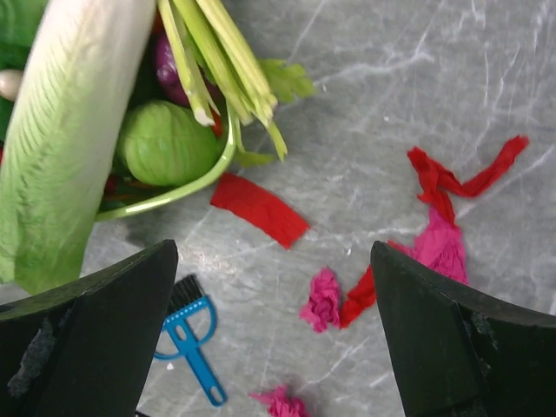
- In a left-right flipped copy of this image, is the magenta tuft to the right or left of the gripper?
= left
- Suppose someone nudged the magenta tuft closer to the gripper. In the camera's view, would it shift left or right?
= left
